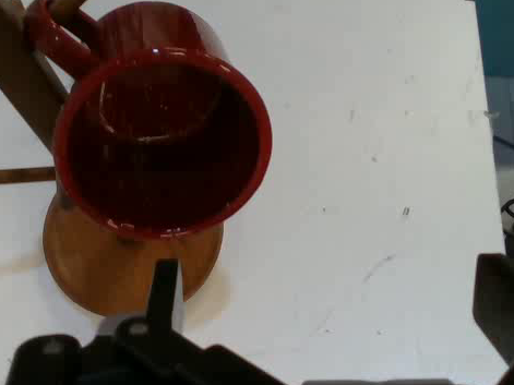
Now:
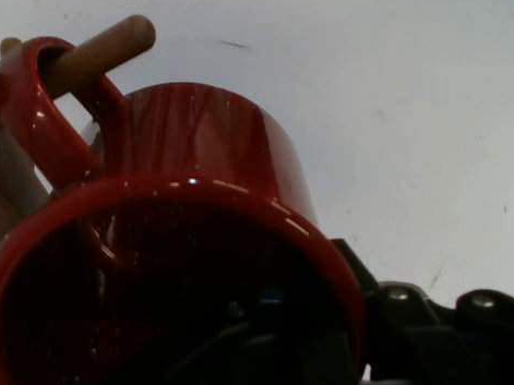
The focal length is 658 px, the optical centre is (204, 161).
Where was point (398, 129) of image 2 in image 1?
[297, 15]
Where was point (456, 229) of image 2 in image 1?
[358, 75]
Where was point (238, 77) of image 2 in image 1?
hidden
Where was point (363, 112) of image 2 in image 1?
[267, 10]
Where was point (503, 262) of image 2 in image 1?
[397, 87]
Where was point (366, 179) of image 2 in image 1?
[283, 59]
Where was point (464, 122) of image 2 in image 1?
out of view
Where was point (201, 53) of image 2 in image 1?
[126, 1]
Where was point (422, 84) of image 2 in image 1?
out of view
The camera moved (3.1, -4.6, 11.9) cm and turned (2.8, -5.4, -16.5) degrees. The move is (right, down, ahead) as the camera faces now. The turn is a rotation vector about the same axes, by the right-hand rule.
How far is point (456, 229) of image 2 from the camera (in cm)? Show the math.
Match in image 1: (358, 75)
Lens distortion: small
Without the rotation = (358, 75) rotated by (-2.8, 5.4, 16.5) degrees = (438, 162)
Parallax in y = 162 - 229 = -67 px
Pixels from centre = 162 - 161 = 1 px
Depth = (focal length * move down - pixels from centre * move ahead) / parallax = (658 * (-4.6) - 1 * 11.9) / (-67) = (-3026.8 - 11.9) / (-67) = -3038.7 / (-67) = 45.4 cm
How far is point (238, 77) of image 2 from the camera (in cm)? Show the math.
Match in image 1: hidden, so can't triangulate
Depth by eye: about 53.5 cm
